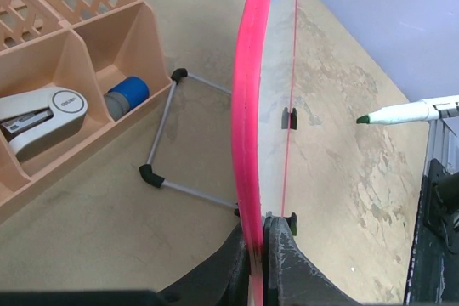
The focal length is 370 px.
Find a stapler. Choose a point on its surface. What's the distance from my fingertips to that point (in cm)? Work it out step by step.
Where the fingertips would meet: pixel (265, 227), depth ~ 14.8 cm
Stapler: pixel (39, 115), depth ~ 25.4 cm
Forward = object depth - fingertip depth = 25.4 - 14.8 = 10.6 cm
Right of the fingertips ~ -16.4 cm
Down from the fingertips ~ -6.1 cm
Distance = sqrt(forward**2 + right**2 + down**2) = sqrt(10.6**2 + (-16.4)**2 + (-6.1)**2) = 20.5 cm
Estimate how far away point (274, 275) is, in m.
0.087
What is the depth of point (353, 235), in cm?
49.5
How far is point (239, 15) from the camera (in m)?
0.567
